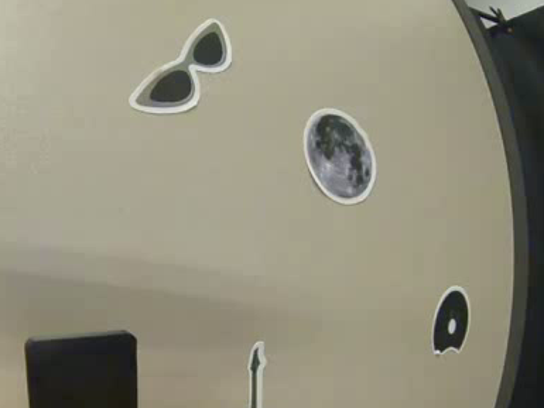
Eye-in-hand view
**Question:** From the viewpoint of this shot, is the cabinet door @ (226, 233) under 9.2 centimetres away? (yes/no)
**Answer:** No.

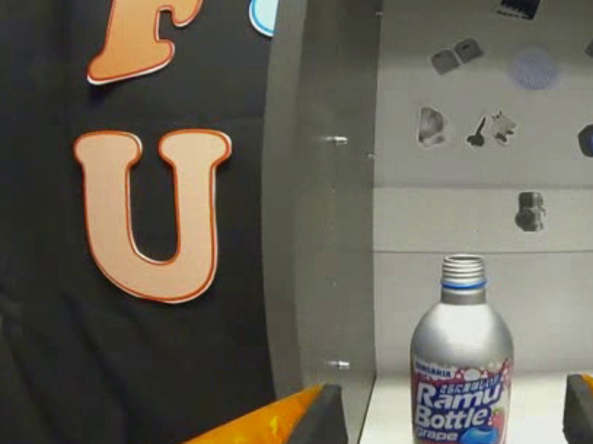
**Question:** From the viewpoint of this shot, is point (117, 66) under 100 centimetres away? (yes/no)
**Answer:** Yes.

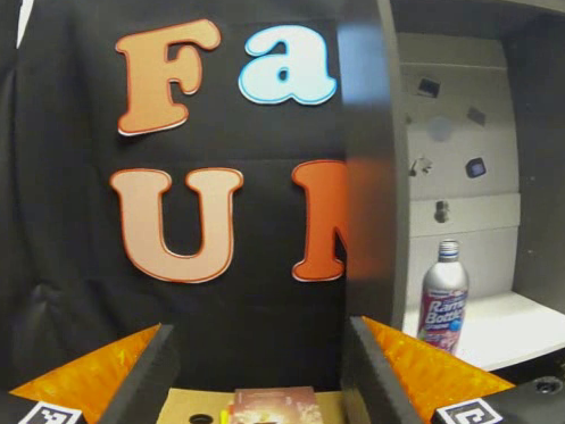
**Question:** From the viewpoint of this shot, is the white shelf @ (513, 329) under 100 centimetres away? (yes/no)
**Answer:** Yes.

